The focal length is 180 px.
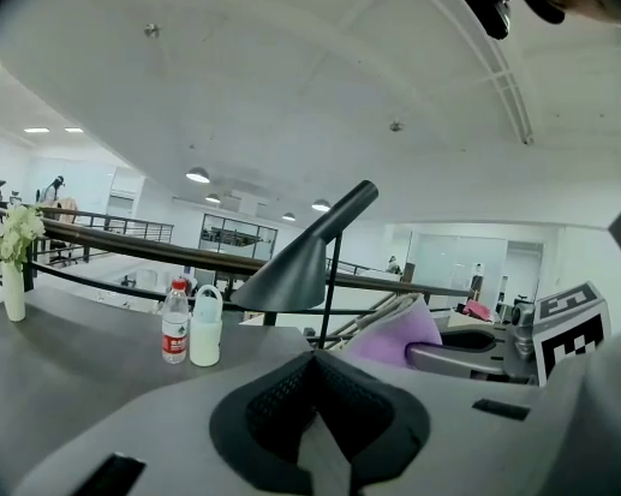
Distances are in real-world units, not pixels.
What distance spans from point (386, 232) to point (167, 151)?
579.9 cm

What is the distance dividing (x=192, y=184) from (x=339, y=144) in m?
4.47

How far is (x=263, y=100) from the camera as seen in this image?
241.6 cm

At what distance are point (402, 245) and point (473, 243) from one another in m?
1.89

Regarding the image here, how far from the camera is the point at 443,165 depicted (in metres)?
2.78

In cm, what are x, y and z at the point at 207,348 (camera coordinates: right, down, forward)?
(-27.0, 25.8, 39.2)

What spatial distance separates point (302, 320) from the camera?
2696 millimetres

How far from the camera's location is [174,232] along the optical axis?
4.94 m

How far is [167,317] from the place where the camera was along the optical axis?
0.35 meters

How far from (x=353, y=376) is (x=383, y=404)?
22 millimetres

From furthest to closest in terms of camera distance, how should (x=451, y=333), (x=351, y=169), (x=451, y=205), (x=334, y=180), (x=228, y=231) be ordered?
(x=228, y=231), (x=334, y=180), (x=351, y=169), (x=451, y=205), (x=451, y=333)

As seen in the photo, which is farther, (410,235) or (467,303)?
(410,235)

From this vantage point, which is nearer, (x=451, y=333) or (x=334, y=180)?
(x=451, y=333)

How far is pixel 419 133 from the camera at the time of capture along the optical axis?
98.97 inches

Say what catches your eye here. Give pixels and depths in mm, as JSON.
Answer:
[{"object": "cloth", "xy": [395, 335], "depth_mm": 174}, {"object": "shade", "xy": [299, 269], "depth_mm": 265}]

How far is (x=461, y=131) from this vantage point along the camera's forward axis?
211.0cm

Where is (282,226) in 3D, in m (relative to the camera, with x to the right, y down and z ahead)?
(-1.055, -0.831, 6.839)

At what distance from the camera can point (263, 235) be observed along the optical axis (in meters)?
6.56
